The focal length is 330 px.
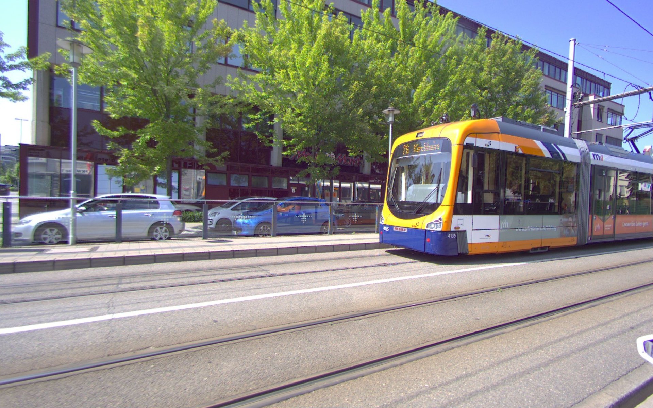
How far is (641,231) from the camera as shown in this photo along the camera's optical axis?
1282cm

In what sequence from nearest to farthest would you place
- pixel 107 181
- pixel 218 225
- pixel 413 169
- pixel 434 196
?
1. pixel 434 196
2. pixel 413 169
3. pixel 218 225
4. pixel 107 181

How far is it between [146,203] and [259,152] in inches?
523

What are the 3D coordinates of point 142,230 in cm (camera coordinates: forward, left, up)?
(991, 552, -69)

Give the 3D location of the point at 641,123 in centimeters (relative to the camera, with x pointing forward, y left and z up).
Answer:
(1563, -1459, 372)

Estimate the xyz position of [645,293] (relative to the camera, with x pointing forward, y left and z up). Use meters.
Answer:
(5.09, -4.80, -1.27)

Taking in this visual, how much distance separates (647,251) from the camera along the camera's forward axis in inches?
374

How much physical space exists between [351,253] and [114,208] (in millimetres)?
5776

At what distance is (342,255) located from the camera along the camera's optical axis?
741 centimetres

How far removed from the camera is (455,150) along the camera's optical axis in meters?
7.62

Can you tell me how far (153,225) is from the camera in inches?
396

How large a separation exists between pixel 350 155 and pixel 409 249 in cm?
1773

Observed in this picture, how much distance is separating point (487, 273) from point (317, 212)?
7.49m

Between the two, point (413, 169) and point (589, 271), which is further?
point (413, 169)

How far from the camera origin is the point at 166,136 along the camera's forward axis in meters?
12.3

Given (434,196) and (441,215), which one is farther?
(434,196)

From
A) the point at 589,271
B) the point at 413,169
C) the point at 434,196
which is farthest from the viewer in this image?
the point at 413,169

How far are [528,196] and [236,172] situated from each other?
17.6 metres

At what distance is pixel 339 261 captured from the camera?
6.85 meters

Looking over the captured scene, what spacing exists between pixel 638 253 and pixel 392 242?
6740mm

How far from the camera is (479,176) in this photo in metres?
7.66

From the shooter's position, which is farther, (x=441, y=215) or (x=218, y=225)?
(x=218, y=225)

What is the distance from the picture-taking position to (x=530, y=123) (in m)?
8.97
